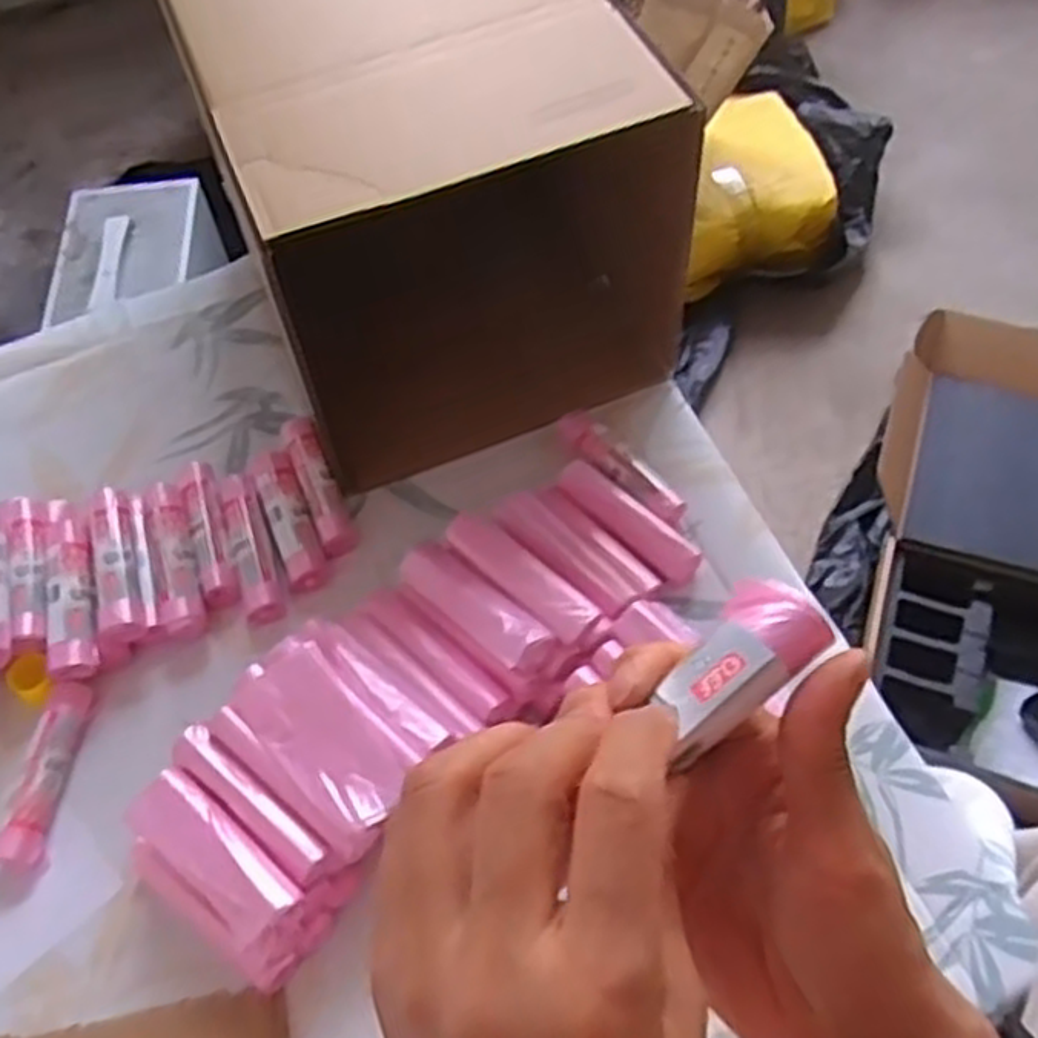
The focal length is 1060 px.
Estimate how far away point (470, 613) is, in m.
0.698
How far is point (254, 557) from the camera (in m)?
0.778
